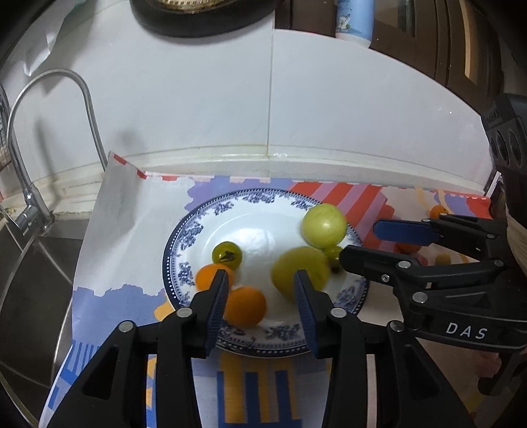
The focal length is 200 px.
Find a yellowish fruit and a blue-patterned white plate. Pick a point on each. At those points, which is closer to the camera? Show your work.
Yellowish fruit: at (324, 225), depth ≈ 19.3 cm
Blue-patterned white plate: at (262, 220), depth ≈ 24.9 cm
Depths: 19.3 < 24.9
Closer to the camera: yellowish fruit
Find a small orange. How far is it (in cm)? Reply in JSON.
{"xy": [246, 307], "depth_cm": 14.3}
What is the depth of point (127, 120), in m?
0.24
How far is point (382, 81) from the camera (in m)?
0.21
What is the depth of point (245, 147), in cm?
29.4
